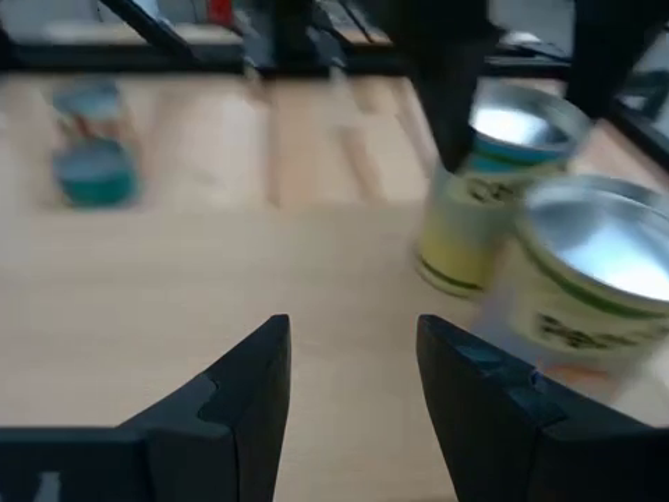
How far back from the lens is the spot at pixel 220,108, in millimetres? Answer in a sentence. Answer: The z-distance from the camera to the spot at pixel 220,108 is 506 mm.
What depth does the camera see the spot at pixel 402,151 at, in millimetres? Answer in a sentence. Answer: The spot at pixel 402,151 has a depth from the camera of 462 mm.
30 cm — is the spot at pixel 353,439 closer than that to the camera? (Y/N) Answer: Y
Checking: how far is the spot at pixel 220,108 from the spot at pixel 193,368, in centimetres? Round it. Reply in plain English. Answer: Straight-line distance, the spot at pixel 220,108 to the spot at pixel 193,368: 37 cm.
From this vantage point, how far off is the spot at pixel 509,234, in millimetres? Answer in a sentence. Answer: Along the camera's viewing axis, the spot at pixel 509,234 is 230 mm out.
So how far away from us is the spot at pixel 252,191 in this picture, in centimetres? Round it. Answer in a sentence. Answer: The camera sees the spot at pixel 252,191 at a depth of 40 cm.
